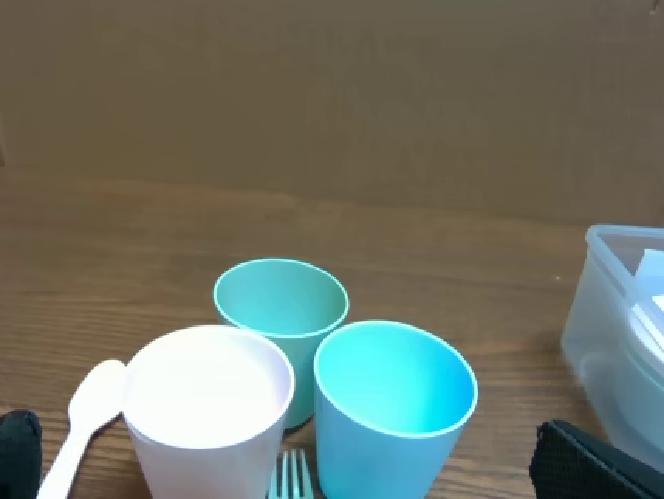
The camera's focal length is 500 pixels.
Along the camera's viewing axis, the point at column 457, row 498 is 27.8 cm out.
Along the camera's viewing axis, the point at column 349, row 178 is 61.1 cm out.
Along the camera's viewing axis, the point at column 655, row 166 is 59.4 cm out.
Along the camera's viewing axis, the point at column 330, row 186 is 61.6 cm out.
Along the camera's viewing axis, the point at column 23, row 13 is 52.4 cm out.
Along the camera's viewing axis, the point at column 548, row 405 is 35.0 cm out.
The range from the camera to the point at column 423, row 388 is 27.1 cm.
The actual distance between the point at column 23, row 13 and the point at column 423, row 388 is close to 56.8 cm.
